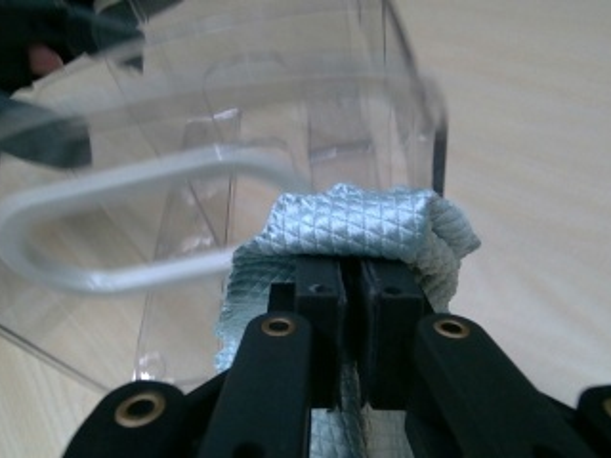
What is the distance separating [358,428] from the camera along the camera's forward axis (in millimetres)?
80

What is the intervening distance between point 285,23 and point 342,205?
0.41 metres

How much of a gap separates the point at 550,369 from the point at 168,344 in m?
0.18

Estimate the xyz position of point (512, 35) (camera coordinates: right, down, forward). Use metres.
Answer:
(0.173, -0.162, 0.347)

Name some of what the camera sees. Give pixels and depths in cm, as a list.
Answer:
- light blue cloth [354,237]: 8.6 cm

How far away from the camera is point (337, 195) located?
92mm

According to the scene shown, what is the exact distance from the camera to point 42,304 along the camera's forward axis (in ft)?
0.82

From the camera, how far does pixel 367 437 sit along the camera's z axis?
0.08 meters

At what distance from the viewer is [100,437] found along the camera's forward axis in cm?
5.0

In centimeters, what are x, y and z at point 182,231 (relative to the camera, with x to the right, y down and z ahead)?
(-8.0, 0.2, 26.8)

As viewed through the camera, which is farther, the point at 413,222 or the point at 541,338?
the point at 541,338

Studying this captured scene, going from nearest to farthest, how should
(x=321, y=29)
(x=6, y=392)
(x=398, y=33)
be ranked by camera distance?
1. (x=6, y=392)
2. (x=398, y=33)
3. (x=321, y=29)

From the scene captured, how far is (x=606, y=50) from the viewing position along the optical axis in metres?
0.31

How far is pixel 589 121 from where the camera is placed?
0.27 meters

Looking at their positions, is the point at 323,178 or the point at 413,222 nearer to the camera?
the point at 413,222

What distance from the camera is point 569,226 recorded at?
0.22 meters

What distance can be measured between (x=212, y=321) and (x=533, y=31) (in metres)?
0.34

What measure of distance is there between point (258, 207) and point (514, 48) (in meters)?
0.24
